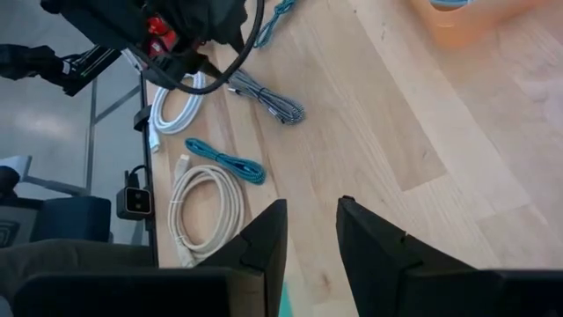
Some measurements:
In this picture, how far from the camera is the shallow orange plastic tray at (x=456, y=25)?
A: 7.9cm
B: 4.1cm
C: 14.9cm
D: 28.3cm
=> D
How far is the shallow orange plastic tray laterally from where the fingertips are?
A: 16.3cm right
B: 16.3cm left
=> A
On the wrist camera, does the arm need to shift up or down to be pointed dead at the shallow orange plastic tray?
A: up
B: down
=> A
